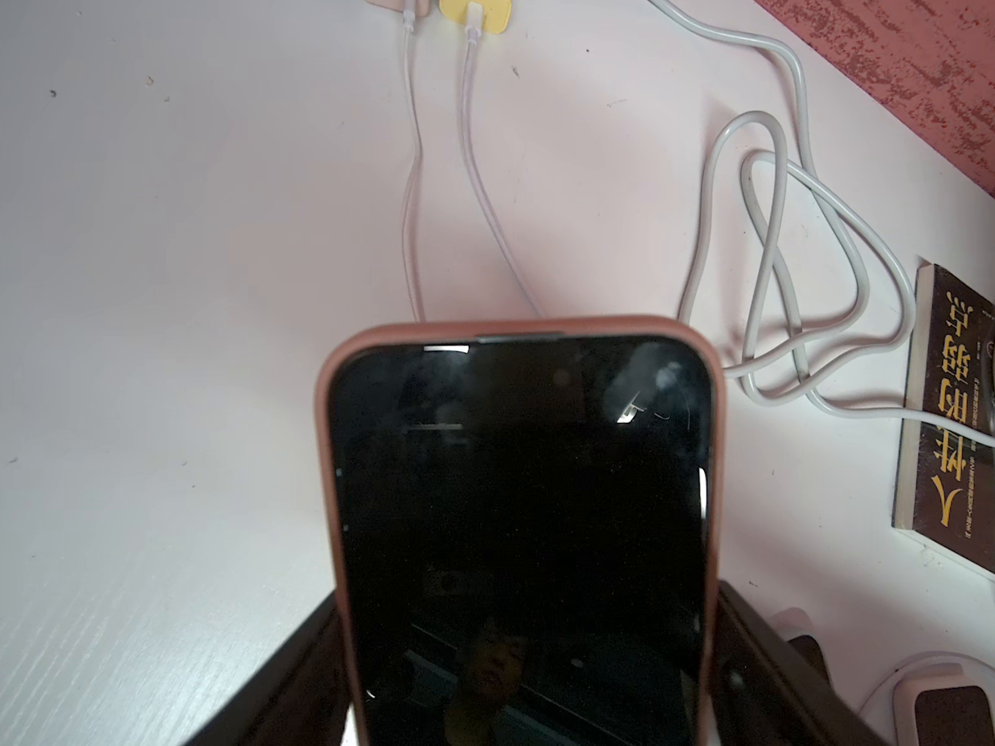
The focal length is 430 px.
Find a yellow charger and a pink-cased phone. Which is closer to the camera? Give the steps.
Yellow charger: at (473, 3), depth ≈ 26.1 cm
Pink-cased phone: at (519, 509), depth ≈ 8.0 cm
Depths: 8.0 < 26.1
Closer: pink-cased phone
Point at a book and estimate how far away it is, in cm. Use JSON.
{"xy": [949, 475], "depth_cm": 31.5}
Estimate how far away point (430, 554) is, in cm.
8.1
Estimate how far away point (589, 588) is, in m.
0.082
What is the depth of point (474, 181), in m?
0.255
